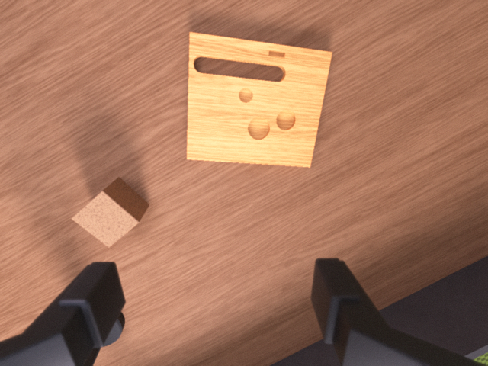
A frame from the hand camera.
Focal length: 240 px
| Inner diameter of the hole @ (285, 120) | 2.9 cm |
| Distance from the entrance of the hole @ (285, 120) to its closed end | 0.8 cm |
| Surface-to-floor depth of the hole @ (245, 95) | 0.5 cm |
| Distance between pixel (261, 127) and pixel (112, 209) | 23.7 cm |
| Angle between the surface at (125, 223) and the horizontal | 0 degrees |
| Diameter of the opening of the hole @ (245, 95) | 2.0 cm |
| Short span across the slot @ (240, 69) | 2.1 cm |
